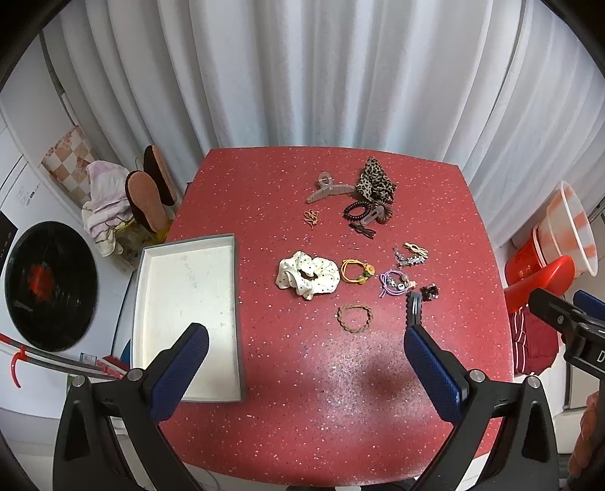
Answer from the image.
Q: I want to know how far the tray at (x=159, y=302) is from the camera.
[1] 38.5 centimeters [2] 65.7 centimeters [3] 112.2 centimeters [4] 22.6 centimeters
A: 1
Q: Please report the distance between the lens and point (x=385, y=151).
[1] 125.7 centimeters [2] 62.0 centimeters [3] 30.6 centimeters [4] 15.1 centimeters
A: 2
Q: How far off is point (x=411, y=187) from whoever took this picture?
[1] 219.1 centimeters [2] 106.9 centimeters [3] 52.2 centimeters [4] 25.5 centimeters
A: 3
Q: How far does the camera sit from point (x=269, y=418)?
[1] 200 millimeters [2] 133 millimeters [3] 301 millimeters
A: 3
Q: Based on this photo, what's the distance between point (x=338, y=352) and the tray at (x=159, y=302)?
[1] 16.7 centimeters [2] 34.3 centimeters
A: 2
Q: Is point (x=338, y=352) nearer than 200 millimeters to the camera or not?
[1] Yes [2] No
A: 2
